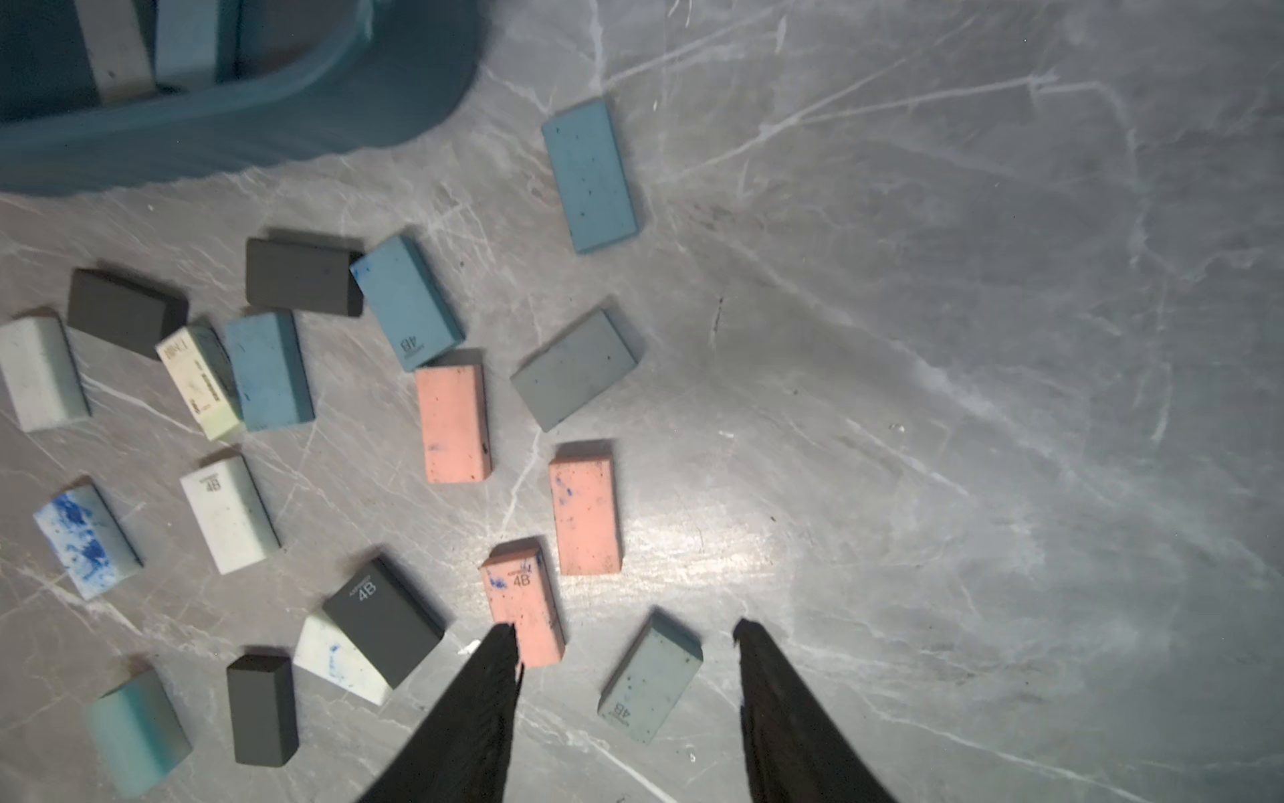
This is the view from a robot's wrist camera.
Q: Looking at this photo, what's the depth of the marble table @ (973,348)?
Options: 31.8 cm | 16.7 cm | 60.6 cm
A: 16.7 cm
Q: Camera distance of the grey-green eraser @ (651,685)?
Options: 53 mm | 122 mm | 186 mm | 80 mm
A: 186 mm
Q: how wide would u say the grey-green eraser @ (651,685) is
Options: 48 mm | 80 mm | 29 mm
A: 29 mm
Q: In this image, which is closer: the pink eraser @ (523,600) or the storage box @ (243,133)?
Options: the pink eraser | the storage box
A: the storage box
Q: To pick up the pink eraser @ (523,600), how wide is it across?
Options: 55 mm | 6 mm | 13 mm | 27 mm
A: 27 mm
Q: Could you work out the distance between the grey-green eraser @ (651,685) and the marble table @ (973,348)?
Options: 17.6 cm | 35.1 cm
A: 17.6 cm
